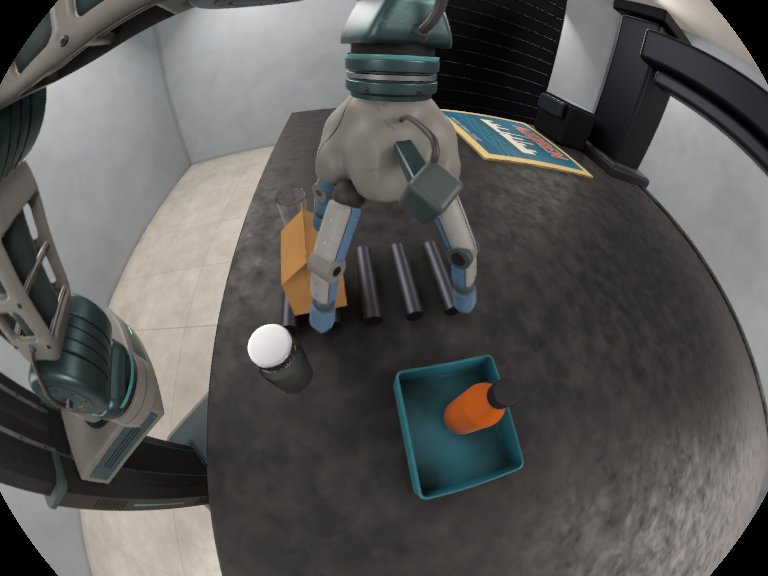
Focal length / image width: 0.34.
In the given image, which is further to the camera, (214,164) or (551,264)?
(214,164)

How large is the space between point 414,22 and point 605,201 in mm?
1255

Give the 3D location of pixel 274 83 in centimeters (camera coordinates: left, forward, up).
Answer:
(121.8, 211.2, 227.5)

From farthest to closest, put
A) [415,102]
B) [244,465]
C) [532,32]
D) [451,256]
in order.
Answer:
[532,32] → [244,465] → [451,256] → [415,102]

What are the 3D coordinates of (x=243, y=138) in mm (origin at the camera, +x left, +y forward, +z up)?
(1739, 2552, 1850)

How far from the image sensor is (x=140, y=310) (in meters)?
1.30

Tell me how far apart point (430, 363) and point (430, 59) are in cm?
39.3

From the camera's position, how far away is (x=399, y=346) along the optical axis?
0.42 metres

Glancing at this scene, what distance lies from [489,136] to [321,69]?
90.81 inches

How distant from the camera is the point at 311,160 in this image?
80.0 centimetres

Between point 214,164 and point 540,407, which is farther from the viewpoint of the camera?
point 214,164

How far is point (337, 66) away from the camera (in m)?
2.11

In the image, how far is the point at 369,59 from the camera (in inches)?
4.11

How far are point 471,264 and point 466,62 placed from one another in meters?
2.60

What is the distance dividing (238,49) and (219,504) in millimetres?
3454

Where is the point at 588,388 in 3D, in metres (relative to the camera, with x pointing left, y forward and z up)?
(-0.393, 0.370, -0.193)

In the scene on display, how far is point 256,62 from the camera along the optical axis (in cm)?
184.5

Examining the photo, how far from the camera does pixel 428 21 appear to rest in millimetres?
79

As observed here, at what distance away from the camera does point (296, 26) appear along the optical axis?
5.324 feet

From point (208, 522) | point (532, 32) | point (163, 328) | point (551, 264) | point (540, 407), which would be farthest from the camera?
point (532, 32)

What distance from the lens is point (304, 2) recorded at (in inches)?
55.32

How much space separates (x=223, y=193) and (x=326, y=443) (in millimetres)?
2585

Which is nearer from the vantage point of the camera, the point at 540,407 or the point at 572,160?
the point at 540,407
